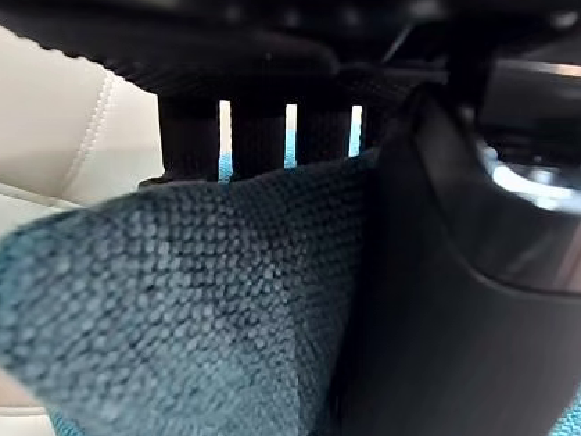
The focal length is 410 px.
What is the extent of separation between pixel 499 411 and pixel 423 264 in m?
0.022

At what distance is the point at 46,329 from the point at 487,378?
5.2 cm

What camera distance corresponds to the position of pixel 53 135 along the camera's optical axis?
0.349m

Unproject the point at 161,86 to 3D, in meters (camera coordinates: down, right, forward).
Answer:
(-0.027, -0.026, 0.083)

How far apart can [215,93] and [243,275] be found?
4.8 centimetres

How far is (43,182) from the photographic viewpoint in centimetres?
35.4

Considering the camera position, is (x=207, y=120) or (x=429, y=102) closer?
(x=429, y=102)

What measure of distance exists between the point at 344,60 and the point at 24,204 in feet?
1.195

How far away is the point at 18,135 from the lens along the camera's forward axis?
1.072 feet

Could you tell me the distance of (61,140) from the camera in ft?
1.171

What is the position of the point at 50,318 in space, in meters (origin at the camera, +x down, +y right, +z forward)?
(0.010, -0.025, 0.044)

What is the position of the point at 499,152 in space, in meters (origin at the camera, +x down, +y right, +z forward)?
(-0.009, 0.028, 0.055)

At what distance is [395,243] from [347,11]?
3.1 centimetres

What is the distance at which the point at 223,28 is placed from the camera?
54 millimetres

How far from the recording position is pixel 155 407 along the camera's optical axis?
5.2 centimetres

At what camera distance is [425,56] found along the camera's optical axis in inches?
2.30

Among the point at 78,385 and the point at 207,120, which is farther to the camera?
the point at 207,120

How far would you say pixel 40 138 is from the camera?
342mm

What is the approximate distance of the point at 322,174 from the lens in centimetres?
6.4
